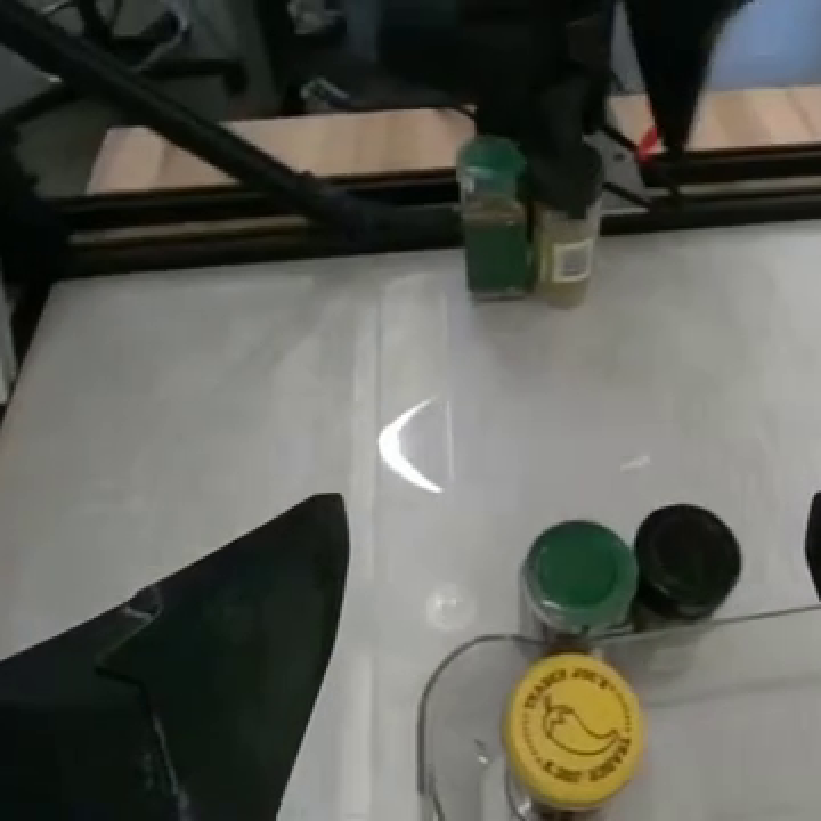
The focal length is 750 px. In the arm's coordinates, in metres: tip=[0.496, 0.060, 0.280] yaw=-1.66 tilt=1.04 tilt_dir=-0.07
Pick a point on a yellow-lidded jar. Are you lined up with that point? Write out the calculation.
Yellow-lidded jar: pixel (571, 728)
Spot straight below the gripper: (568, 797)
Offset right in the picture ≈ 0.001 m
Offset up in the picture ≈ 0.020 m
Picture right, in the arm's axes = (cos(yaw), sin(yaw)) = (cos(-1.66), sin(-1.66)) = (-0.089, -0.996)
Picture up, in the arm's axes = (-sin(yaw), cos(yaw)) = (0.996, -0.089)
Move = offset right · picture right + offset up · picture up = 0.001 · (-0.089, -0.996) + 0.020 · (0.996, -0.089) = (0.020, -0.003) m
Goal = tip + move = (0.496, 0.060) + (0.020, -0.003) = (0.516, 0.057) m
Length of the move = √(0.020² + (-0.003)²) = 0.02022 m
Lined up (within 0.02 m)? 0.02022 ≥ 0.02, so no
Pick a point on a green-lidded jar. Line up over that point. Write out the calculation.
Green-lidded jar: pixel (578, 578)
Spot straight below the gripper: (568, 797)
Offset right in the picture ≈ 0.006 m
Offset up in the picture ≈ 0.079 m
Picture right, in the arm's axes = (cos(yaw), sin(yaw)) = (cos(-1.66), sin(-1.66)) = (-0.089, -0.996)
Picture up, in the arm's axes = (-sin(yaw), cos(yaw)) = (0.996, -0.089)
Move = offset right · picture right + offset up · picture up = 0.006 · (-0.089, -0.996) + 0.079 · (0.996, -0.089) = (0.078, -0.013) m
Goal = tip + move = (0.496, 0.060) + (0.078, -0.013) = (0.574, 0.047) m
Length of the move = √(0.078² + (-0.013)²) = 0.079 m
Lined up before moving (within 0.02 m)? 0.079 ≥ 0.02, so no
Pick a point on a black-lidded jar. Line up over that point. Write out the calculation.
Black-lidded jar: pixel (687, 555)
Spot straight below the gripper: (568, 797)
Offset right in the picture ≈ 0.051 m
Offset up in the picture ≈ 0.090 m
Picture right, in the arm's axes = (cos(yaw), sin(yaw)) = (cos(-1.66), sin(-1.66)) = (-0.089, -0.996)
Picture up, in the arm's axes = (-sin(yaw), cos(yaw)) = (0.996, -0.089)
Move = offset right · picture right + offset up · picture up = 0.051 · (-0.089, -0.996) + 0.090 · (0.996, -0.089) = (0.085, -0.059) m
Goal = tip + move = (0.496, 0.060) + (0.085, -0.059) = (0.581, 0.001) m
Length of the move = √(0.085² + (-0.059)²) = 0.103 m
Lined up before moving (within 0.02 m)? 0.103 ≥ 0.02, so no
